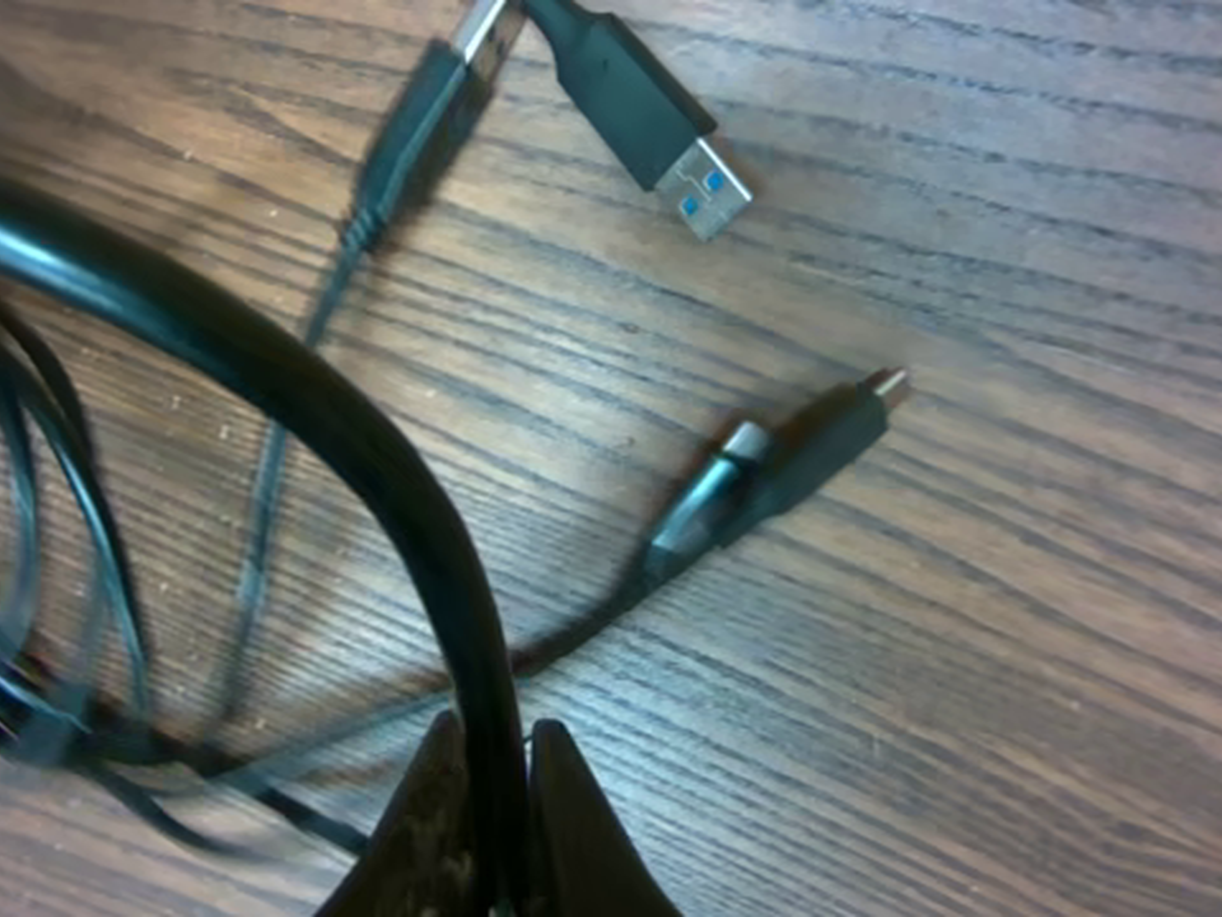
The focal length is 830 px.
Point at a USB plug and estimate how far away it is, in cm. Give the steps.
Position in the image: (645, 113)
Opposite edges: (599, 134), (669, 75)
Size in the image = √((669 − 599)² + (134 − 75)²) = 92 px
Actual size ≈ 1.4 cm
Depth = focal length × actual size ÷ size in the image = 830 × 1.4 ÷ 92 = 12.6 cm
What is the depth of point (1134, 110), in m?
0.120
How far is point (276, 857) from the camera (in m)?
0.203
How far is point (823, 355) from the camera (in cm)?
14.1
